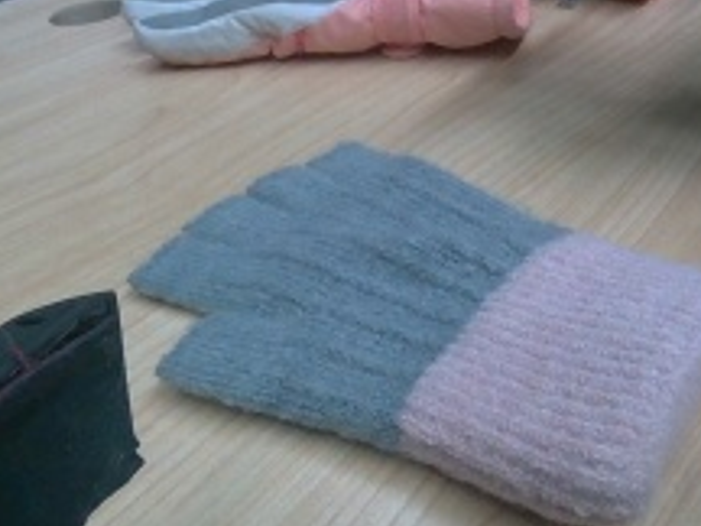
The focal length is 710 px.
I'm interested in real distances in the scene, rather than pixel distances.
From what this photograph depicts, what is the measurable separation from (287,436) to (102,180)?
15.5 cm

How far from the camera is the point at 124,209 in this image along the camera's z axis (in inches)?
10.09

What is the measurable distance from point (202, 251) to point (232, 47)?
16.5cm

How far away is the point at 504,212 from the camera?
21.2 cm

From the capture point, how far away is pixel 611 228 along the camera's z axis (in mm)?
213

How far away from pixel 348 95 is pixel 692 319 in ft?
0.658

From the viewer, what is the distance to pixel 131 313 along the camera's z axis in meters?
0.208

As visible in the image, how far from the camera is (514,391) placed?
5.71 inches

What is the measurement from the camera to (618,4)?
367 mm

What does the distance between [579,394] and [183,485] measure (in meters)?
0.088

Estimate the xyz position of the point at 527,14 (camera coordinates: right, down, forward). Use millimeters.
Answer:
(82, -114, 325)

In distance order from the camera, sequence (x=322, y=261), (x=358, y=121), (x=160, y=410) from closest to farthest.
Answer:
(x=160, y=410) < (x=322, y=261) < (x=358, y=121)

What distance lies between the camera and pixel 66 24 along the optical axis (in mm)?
448

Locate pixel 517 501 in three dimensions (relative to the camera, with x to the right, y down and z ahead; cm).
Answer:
(3.4, 4.8, 13.8)

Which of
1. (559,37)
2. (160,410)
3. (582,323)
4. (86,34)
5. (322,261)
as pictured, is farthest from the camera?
(86,34)

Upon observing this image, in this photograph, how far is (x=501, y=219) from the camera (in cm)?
20.8

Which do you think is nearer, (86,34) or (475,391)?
(475,391)

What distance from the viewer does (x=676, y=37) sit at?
32.7cm

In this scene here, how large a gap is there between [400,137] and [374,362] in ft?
0.441

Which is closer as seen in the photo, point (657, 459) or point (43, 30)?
point (657, 459)

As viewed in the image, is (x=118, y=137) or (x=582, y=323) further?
(x=118, y=137)

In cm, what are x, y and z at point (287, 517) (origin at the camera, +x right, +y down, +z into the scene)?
(-1.3, 5.3, 14.6)

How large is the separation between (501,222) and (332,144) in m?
0.094
